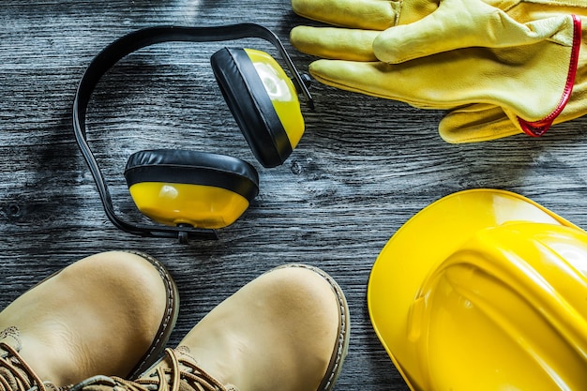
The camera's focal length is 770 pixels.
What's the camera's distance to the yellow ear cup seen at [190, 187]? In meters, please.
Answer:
Approximately 0.572 meters.
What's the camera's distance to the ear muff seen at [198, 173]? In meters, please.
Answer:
Approximately 0.571 meters.
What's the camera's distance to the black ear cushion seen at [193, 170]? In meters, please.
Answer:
Approximately 0.570 meters.
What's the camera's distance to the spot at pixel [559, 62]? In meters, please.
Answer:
Approximately 0.609 meters.
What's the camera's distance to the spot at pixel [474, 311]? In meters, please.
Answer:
Approximately 0.535 meters.
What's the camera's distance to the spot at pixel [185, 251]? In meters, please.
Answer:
Approximately 0.658 meters.
